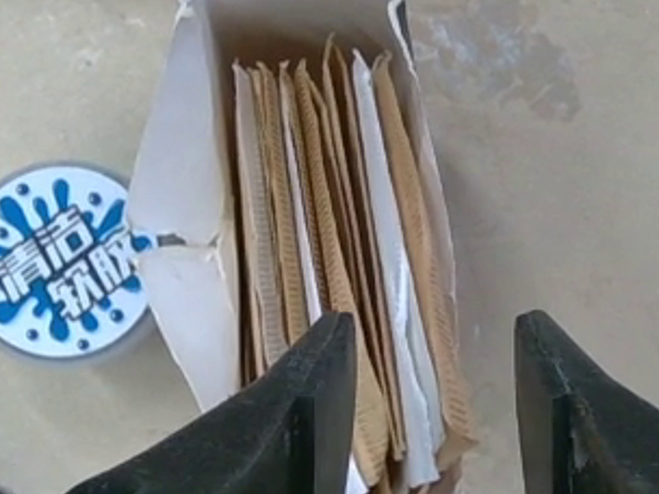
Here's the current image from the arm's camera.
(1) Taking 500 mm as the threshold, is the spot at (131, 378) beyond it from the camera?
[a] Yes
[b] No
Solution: b
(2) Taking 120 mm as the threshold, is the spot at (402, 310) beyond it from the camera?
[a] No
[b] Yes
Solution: b
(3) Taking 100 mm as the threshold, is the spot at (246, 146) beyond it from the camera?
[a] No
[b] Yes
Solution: b
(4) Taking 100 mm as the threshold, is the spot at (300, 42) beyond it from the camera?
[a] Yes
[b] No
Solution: a
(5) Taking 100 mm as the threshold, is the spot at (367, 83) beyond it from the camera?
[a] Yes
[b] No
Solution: a
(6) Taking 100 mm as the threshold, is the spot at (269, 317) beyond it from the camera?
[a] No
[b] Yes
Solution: b
